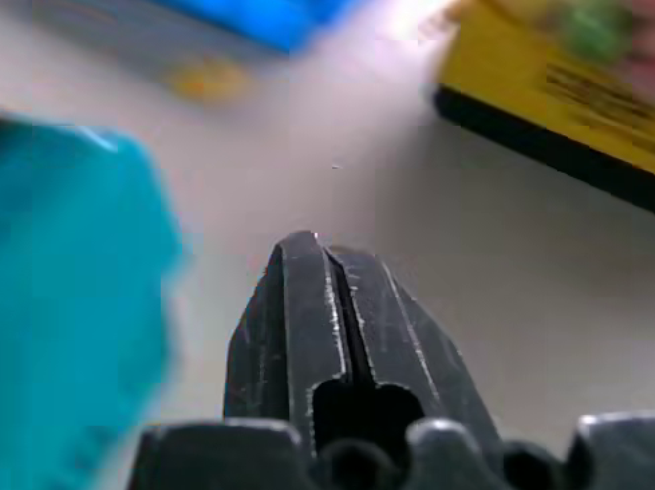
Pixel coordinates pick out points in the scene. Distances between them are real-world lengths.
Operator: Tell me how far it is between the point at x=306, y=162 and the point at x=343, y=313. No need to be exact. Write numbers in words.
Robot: two hundred twenty-six millimetres
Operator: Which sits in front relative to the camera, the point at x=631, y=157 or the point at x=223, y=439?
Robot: the point at x=223, y=439
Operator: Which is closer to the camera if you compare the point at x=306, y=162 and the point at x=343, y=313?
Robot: the point at x=343, y=313
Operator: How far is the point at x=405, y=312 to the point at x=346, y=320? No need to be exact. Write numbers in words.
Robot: eight millimetres
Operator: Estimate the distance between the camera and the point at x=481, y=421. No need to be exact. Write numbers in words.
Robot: sixty-three millimetres
